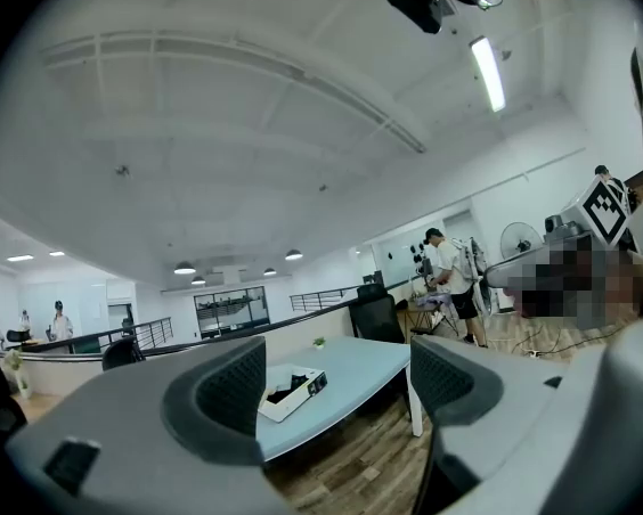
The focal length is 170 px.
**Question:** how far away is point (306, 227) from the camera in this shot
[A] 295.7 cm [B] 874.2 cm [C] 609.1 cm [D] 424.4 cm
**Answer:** [C] 609.1 cm

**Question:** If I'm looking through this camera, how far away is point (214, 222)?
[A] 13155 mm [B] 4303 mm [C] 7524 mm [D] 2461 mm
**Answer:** [B] 4303 mm

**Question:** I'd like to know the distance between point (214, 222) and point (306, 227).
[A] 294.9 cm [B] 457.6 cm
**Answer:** [A] 294.9 cm

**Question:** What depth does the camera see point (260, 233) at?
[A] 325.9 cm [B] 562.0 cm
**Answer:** [B] 562.0 cm

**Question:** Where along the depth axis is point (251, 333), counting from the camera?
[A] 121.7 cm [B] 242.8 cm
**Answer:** [A] 121.7 cm

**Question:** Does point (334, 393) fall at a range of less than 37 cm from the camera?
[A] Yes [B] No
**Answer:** [B] No

